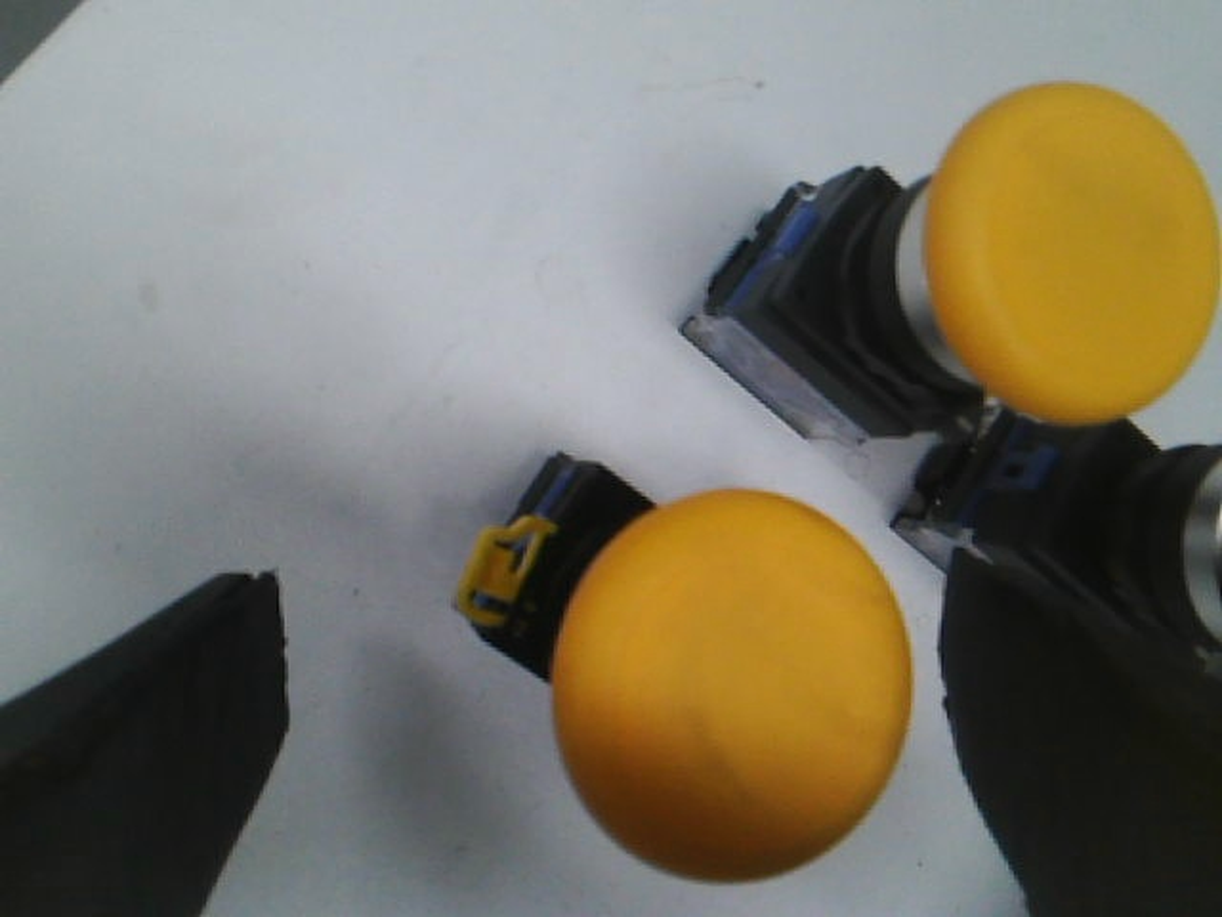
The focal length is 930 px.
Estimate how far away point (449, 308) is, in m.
0.162
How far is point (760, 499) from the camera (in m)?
0.097
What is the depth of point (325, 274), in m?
0.156
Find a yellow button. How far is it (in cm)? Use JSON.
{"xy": [732, 673], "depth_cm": 9.3}
